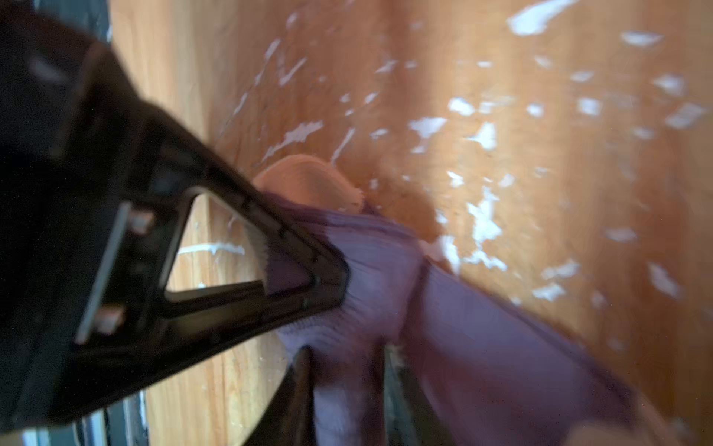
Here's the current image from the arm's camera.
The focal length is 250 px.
How far is the spot at column 550, row 152 from me, looking through this camera, in cm? Digits only.
=> 9.7
Based on this photo, what's the distance between the spot at column 318, row 30 and the spot at column 616, row 21, in cm? Digits only.
=> 11.5
Estimate how far from the lens the spot at column 460, row 328 is. I need it in cm. Digits only.
=> 10.5
Which of these two is further from the camera: the spot at column 243, row 20, the spot at column 230, row 336?
=> spot at column 243, row 20
Determine whether the spot at column 616, row 21 is positioned farther from the camera than the spot at column 318, row 30. Write 1 for yes and 0 for no.
=> 0
Please report the distance between the lens and the spot at column 262, row 205. I need it in cm. Digits only.
=> 8.0
